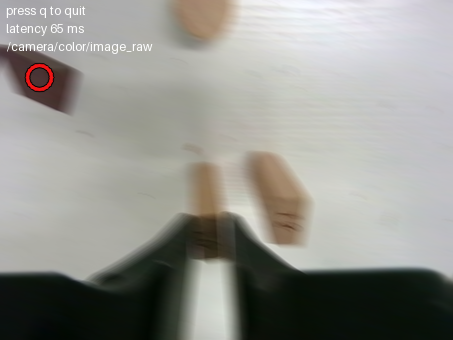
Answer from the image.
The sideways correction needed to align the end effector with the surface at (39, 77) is 9.3 centimeters to the left.
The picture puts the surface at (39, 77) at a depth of 15.8 centimeters.
